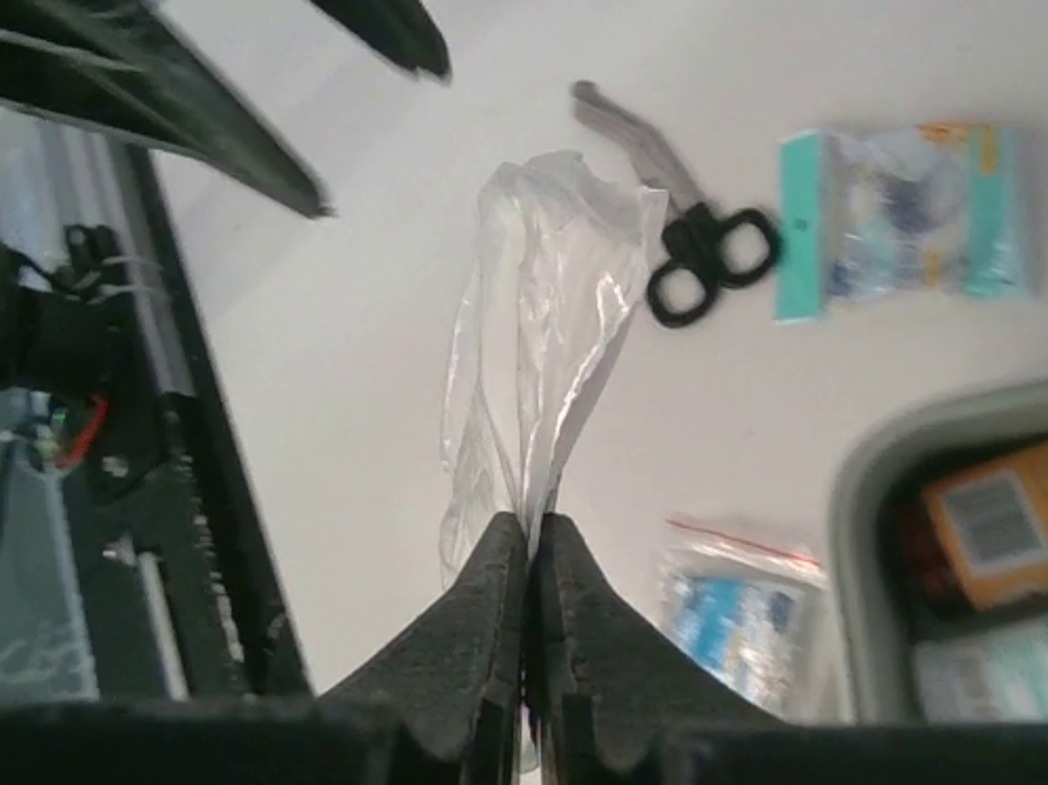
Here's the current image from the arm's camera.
- How wide is the teal-edged packet at column 903, row 196, so I know how far to open the claw? Report lengths in centimeters.
= 6.2
- I want to know how far the teal-edged packet at column 903, row 196 is from the camera. Report lengths in centimeters.
= 33.5
- What's your best estimate of how long the teal-edged packet at column 903, row 196 is? Report lengths in centimeters.
= 8.8
